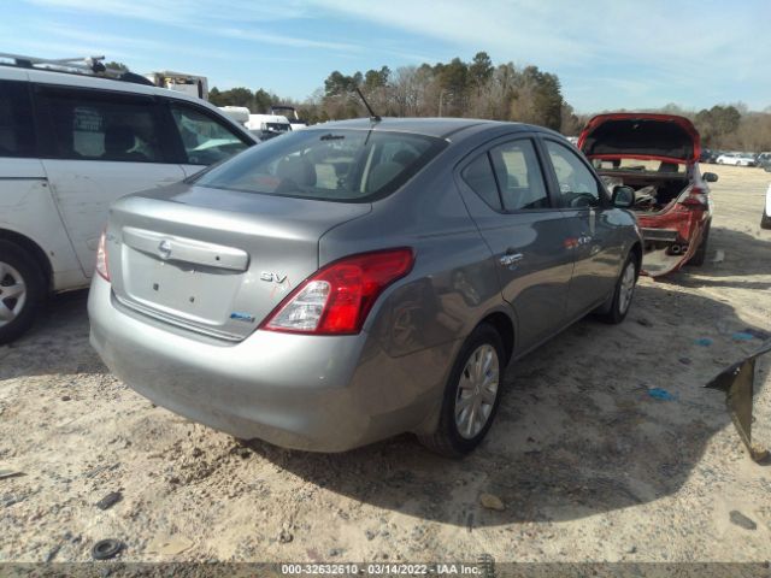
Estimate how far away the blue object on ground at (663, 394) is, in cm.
381.2
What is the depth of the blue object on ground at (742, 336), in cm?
498.4
